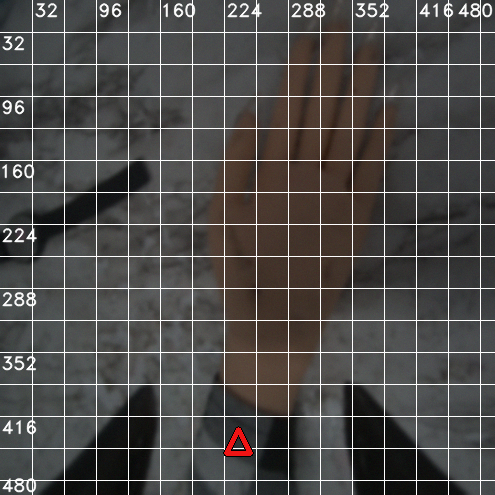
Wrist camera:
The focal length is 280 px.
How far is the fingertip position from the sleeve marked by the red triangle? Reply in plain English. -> The distance from the fingertips to the sleeve marked by the red triangle is 58 mm.
